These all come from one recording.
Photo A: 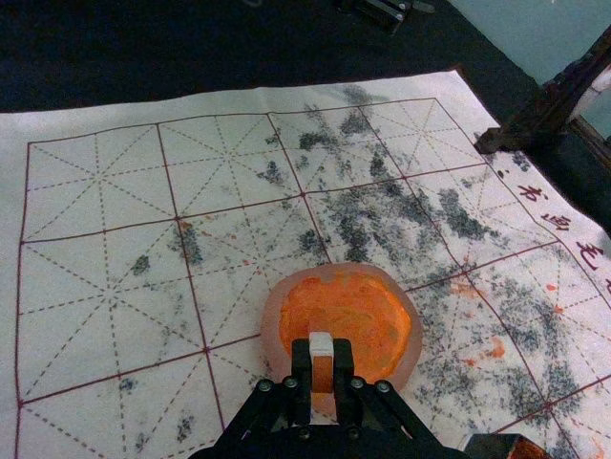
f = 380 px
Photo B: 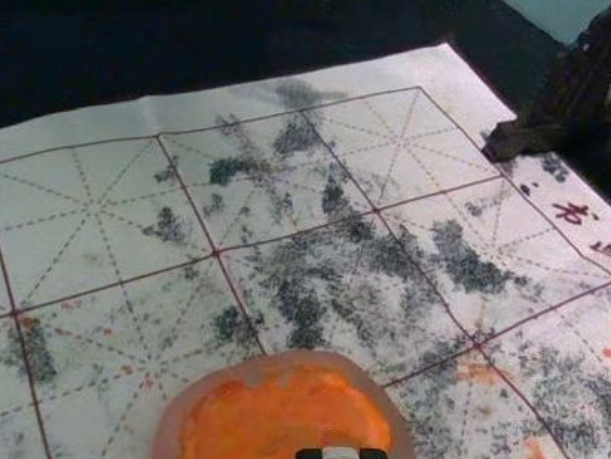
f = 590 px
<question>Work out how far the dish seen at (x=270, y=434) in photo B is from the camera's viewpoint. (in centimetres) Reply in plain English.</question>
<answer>Roughly 22.6 centimeters.</answer>
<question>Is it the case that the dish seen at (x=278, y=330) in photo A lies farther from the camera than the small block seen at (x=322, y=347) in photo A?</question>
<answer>Yes.</answer>
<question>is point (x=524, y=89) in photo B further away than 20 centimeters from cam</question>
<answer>Yes.</answer>
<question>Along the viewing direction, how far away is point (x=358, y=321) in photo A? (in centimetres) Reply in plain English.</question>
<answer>I'd estimate 23.6 centimeters.</answer>
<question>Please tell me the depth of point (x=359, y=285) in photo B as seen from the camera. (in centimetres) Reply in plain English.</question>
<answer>I'd estimate 30.2 centimeters.</answer>
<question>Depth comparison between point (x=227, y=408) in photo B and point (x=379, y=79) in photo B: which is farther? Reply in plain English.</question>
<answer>Point (x=379, y=79) in photo B is farther.</answer>
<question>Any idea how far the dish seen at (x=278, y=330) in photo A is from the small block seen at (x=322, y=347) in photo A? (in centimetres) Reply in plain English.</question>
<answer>Roughly 7.7 centimeters in a straight line.</answer>
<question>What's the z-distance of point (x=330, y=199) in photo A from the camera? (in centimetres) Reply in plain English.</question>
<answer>The depth is 30.6 centimeters.</answer>
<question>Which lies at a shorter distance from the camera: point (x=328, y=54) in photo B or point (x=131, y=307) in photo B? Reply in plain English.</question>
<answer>Looks like point (x=131, y=307) in photo B.</answer>
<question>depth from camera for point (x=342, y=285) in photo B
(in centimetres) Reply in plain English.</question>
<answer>Point (x=342, y=285) in photo B sits about 30.1 centimeters away.</answer>
